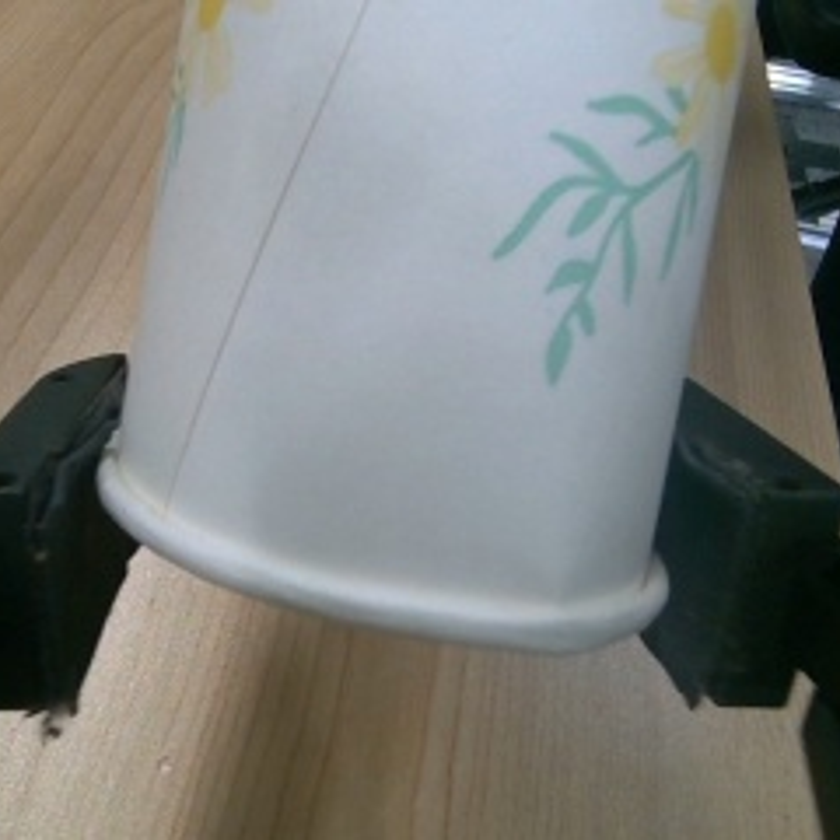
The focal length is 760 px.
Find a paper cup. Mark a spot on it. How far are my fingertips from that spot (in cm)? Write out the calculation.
Where the fingertips would meet: at (376, 470), depth ≈ 11.4 cm
Paper cup: at (442, 166), depth ≈ 6.0 cm
Forward = object depth − fingertip depth = 6.0 − 11.4 = -5.4 cm
Right of the fingertips ≈ 0.1 cm
Down from the fingertips ≈ -2.8 cm
Straight-line distance = √(forward² + right² + down²) = √((-5.4)² + 0.1² + (-2.8)²) = 6.1 cm
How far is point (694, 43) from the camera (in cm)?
6.0
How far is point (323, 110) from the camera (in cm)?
6.1
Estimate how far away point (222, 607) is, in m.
0.15
